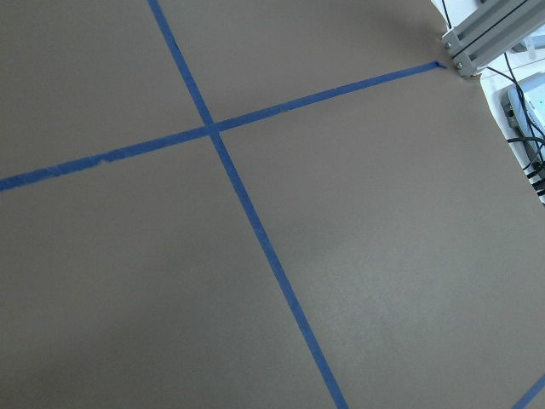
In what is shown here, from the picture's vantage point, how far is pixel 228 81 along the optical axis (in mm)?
400

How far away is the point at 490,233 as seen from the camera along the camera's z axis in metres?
0.482

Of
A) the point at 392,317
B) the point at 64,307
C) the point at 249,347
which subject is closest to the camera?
the point at 64,307

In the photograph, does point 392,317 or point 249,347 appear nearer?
point 249,347

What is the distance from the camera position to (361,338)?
37.3cm

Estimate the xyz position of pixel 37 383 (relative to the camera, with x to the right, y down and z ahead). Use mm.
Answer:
(-162, 124, 269)

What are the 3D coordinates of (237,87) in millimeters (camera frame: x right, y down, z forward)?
(-37, -118, 402)

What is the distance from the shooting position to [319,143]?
1.383 ft

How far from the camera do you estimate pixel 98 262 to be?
306mm

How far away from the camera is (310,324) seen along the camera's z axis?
1.174 feet

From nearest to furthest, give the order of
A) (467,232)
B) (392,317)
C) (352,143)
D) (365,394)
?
(365,394), (392,317), (352,143), (467,232)

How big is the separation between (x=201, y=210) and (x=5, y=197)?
0.486ft

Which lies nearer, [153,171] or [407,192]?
[153,171]

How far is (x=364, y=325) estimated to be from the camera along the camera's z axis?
37.9 centimetres

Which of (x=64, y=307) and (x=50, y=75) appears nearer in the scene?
(x=64, y=307)

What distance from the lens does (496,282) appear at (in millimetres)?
461

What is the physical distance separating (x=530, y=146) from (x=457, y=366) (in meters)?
0.480

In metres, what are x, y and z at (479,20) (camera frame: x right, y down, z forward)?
(0.262, -0.234, 0.500)

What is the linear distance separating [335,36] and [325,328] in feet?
1.115

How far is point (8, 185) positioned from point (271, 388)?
261 millimetres

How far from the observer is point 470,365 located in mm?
413

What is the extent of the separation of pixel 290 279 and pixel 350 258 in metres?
0.070

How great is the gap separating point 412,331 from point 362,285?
0.072 metres
